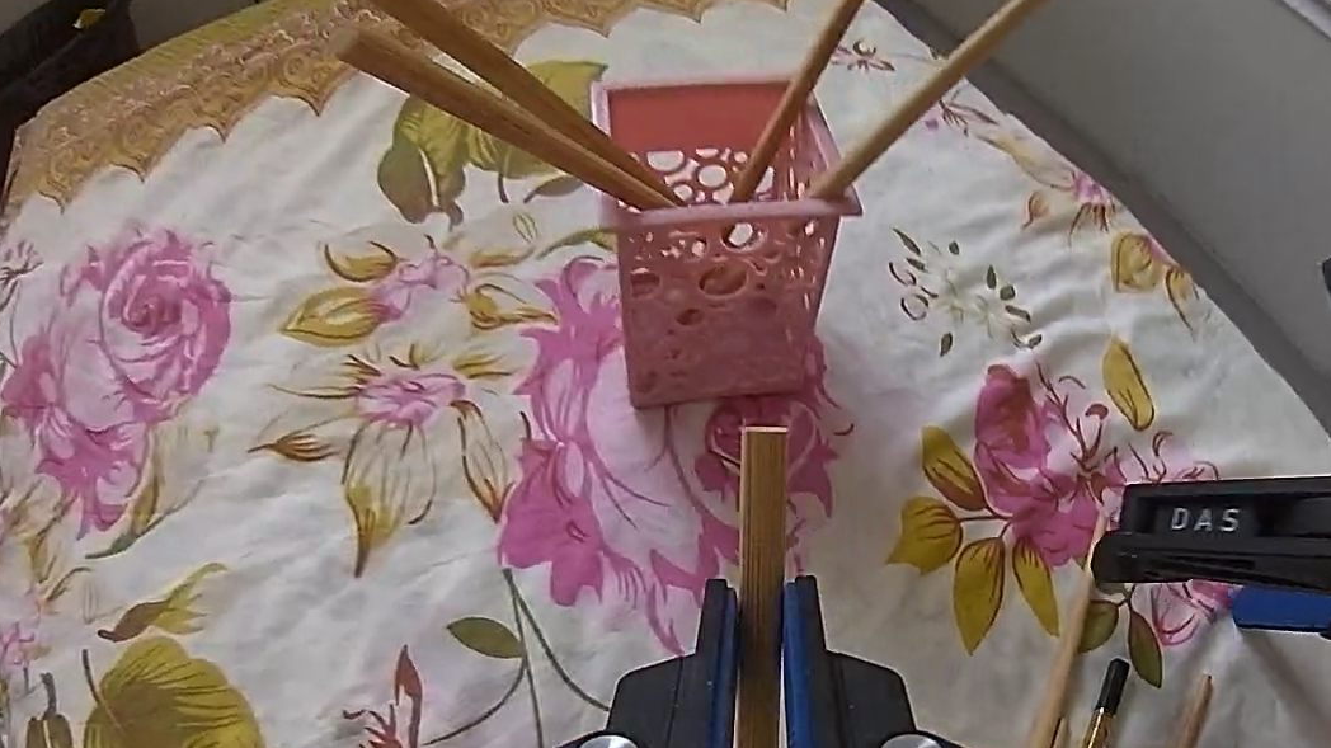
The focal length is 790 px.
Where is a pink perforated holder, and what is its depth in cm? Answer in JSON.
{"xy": [719, 290], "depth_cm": 25.1}
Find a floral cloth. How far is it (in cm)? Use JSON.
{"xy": [324, 507], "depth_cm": 25.9}
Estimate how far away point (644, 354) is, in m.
0.274
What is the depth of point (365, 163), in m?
0.356
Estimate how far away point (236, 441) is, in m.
0.267
